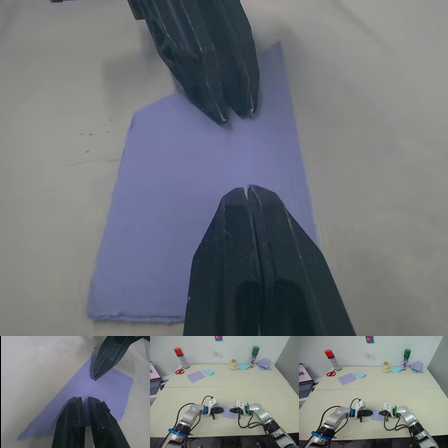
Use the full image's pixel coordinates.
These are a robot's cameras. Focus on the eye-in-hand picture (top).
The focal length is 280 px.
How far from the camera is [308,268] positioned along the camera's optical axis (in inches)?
2.37

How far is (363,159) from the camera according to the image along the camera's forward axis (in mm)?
118

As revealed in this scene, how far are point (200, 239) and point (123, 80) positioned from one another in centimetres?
10.7

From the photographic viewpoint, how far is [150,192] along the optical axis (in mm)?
108

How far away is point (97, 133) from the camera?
0.449ft

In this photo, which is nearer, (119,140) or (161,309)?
(161,309)

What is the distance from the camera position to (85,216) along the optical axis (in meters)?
0.111

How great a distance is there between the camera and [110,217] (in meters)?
0.106

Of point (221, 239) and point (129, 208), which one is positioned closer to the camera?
point (221, 239)

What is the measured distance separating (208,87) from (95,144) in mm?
62

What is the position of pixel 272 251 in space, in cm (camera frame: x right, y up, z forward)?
(1.1, -2.0, 6.2)

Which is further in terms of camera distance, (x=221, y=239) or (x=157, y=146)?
(x=157, y=146)

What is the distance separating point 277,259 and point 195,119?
0.087 meters

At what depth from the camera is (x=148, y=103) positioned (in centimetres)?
14.3

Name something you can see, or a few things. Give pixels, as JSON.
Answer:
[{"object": "paper", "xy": [182, 210]}]

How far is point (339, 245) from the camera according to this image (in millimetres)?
98

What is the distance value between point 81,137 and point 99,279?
7.6 cm

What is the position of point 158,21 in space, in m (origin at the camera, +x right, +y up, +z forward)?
(-0.029, 0.063, 0.118)
